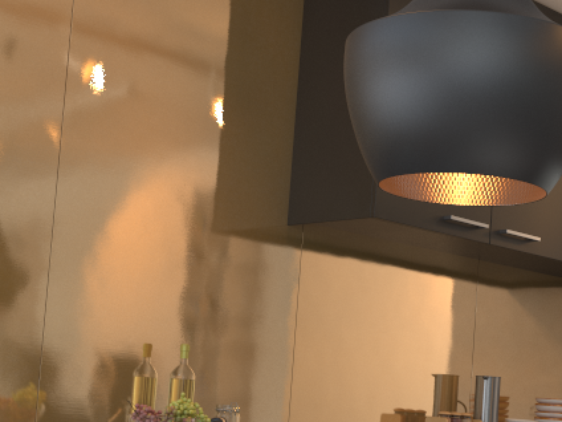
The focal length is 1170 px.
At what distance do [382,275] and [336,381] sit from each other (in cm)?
51

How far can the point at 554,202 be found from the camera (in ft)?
16.1

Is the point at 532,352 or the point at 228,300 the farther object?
the point at 532,352

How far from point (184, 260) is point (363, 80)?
2.47 meters

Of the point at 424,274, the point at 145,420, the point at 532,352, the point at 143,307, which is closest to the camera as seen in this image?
the point at 145,420

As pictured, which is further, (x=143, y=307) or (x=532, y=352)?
(x=532, y=352)

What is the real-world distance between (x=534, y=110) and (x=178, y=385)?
8.15ft

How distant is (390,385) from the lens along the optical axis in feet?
15.9

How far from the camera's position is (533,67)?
1723 mm

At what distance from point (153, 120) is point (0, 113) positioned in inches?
22.5

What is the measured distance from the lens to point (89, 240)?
13.0ft

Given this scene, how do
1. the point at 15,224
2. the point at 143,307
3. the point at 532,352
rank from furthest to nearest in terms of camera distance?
the point at 532,352 → the point at 143,307 → the point at 15,224

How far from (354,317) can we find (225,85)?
108cm

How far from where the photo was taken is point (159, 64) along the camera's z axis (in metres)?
4.22

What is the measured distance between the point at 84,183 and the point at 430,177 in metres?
2.13

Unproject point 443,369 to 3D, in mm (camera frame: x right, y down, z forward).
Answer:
(712, 694, 5080)

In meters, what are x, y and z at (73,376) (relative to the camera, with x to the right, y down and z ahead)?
(-0.68, 0.54, 3.89)

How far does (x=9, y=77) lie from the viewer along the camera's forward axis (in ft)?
12.6

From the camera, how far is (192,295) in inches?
167

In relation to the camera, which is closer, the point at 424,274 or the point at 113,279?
the point at 113,279

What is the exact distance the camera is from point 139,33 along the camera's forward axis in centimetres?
418

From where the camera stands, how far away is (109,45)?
4.09 metres

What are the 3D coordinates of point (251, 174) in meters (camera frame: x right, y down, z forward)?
(-0.11, -0.13, 4.45)
